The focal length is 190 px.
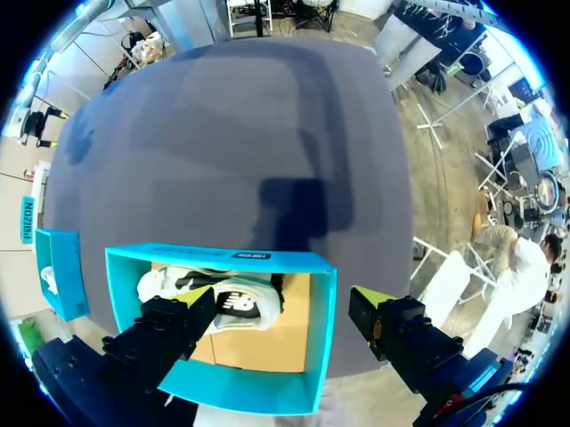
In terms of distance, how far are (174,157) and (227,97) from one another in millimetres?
191

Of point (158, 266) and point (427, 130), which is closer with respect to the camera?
point (158, 266)

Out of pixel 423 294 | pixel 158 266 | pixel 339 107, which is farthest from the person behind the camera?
pixel 423 294

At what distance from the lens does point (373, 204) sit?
359 mm

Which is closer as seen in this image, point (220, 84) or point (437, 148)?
point (220, 84)

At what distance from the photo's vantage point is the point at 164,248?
28.7cm

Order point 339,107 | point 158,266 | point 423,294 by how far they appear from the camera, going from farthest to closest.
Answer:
1. point 423,294
2. point 339,107
3. point 158,266

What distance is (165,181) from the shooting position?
360 millimetres

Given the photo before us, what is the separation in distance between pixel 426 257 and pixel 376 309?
1.44m

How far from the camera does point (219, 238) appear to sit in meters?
0.35

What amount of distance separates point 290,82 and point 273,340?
0.59m

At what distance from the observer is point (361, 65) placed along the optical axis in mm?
385

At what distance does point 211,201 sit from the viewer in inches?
14.07

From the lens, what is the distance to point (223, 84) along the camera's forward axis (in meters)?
0.38

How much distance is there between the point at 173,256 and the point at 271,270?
0.456ft

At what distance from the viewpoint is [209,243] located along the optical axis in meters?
0.35

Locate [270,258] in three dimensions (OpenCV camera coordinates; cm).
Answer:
(-1.9, 5.9, 26.7)

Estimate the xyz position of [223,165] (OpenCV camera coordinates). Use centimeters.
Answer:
(-12.2, -10.8, 36.2)

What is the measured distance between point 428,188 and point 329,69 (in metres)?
1.29

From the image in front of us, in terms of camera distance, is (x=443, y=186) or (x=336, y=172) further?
(x=443, y=186)

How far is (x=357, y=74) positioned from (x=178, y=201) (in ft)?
1.86

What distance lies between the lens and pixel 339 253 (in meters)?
0.35

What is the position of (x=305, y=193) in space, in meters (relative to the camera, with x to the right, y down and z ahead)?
(0.043, -0.047, 0.359)
